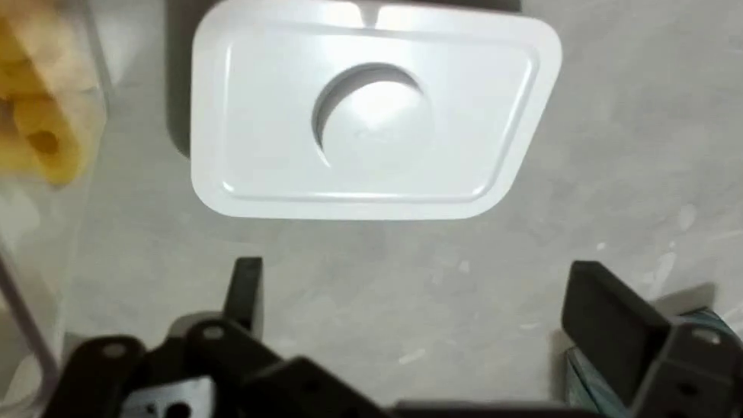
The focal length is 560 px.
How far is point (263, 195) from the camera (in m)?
0.30
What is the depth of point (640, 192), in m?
0.35
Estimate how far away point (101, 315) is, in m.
0.34
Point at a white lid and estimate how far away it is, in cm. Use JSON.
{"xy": [369, 98], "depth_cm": 24.6}
